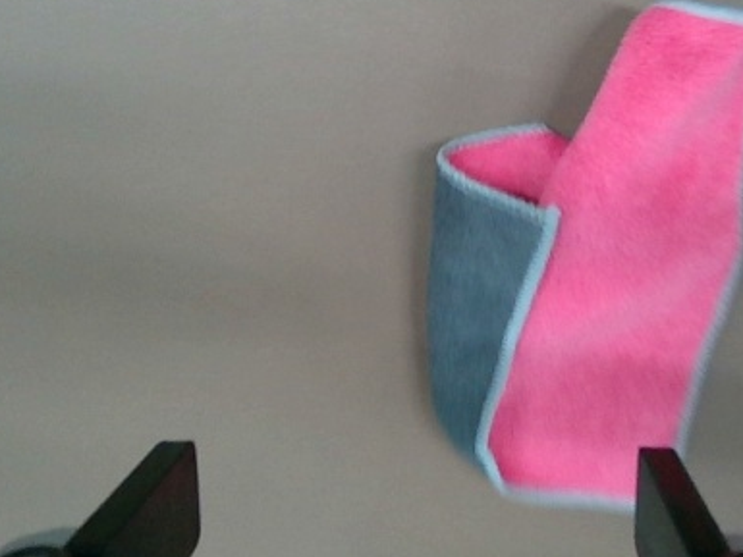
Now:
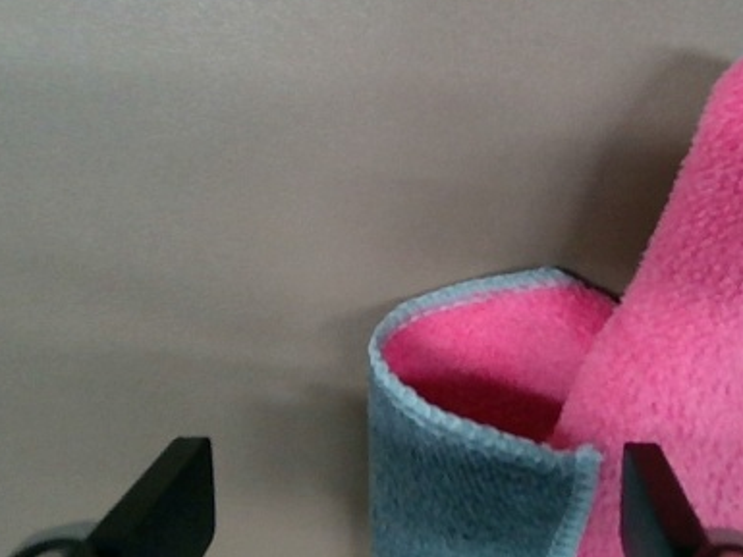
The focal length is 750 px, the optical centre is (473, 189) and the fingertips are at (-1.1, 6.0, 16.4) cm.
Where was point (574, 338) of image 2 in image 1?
[549, 160]
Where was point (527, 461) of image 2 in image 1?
[522, 213]
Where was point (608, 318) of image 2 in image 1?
[569, 145]
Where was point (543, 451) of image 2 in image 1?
[530, 208]
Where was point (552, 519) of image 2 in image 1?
[532, 247]
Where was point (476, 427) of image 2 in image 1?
[496, 193]
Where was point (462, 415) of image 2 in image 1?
[489, 187]
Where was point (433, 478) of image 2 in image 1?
[469, 224]
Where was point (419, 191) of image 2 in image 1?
[469, 76]
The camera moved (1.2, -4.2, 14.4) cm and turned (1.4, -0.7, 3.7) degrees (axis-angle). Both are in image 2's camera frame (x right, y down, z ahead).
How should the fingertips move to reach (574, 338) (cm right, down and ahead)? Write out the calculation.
Same point in image 1: (549, 160)
Lens distortion: small
Without the rotation = (549, 160) rotated by (-1.4, 0.7, -3.7) degrees = (557, 173)
Shift in y = 173 − 338 = -165 px
Pixels from centre = 173 − 189 = -16 px
Depth = (focal length × move down − pixels from centre × move ahead) ÷ shift = (750 × (-4.2) − (-16) × 14.4) ÷ (-165) = (-3150 − (-230.4)) ÷ (-165) = -2919.6 ÷ (-165) = 17.7 cm
Right of the camera = (x − centre x) × depth ÷ focal length = (574 − 473) × 17.7 ÷ 750 = 2.4 cm
Down from the camera = (y − centre y) × depth ÷ focal length = (338 − 189) × 17.7 ÷ 750 = 3.5 cm
Offset = (right, down, depth) − fingertips = (2.4, 3.5, 17.7) − (-1.1, 6.0, 16.4) = (3.5, -2.5, 1.3) cm
Would closing now pinch that exact spot? no
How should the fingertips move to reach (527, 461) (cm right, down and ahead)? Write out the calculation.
Same point in image 1: (522, 213)
Lens distortion: small
Without the rotation = (522, 213) rotated by (-1.4, 0.7, -3.7) degrees = (533, 228)
Shift in y = 228 − 461 = -233 px
Pixels from centre = 228 − 189 = 39 px
Depth = (focal length × move down − pixels from centre × move ahead) ÷ shift = (750 × (-4.2) − 39 × 14.4) ÷ (-233) = (-3150 − 561.6) ÷ (-233) = -3711.6 ÷ (-233) = 15.9 cm
Right of the camera = (x − centre x) × depth ÷ focal length = (527 − 473) × 15.9 ÷ 750 = 1.1 cm
Down from the camera = (y − centre y) × depth ÷ focal length = (461 − 189) × 15.9 ÷ 750 = 5.8 cm
Offset = (right, down, depth) − fingertips = (1.1, 5.8, 15.9) − (-1.1, 6.0, 16.4) = (2.2, -0.2, -0.5) cm
Would closing now pinch that exact spot? maybe
